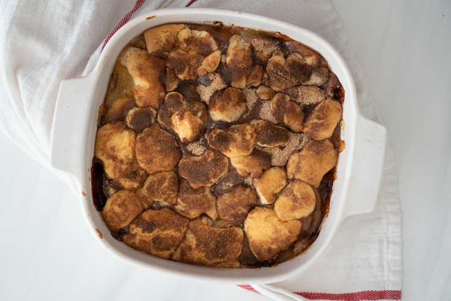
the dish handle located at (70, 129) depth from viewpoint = 42.3 centimeters.
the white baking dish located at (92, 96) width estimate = 21.7 centimeters.
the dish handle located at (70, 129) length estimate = 9.0 centimeters.
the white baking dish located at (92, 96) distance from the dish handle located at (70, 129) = 3.1 centimeters.
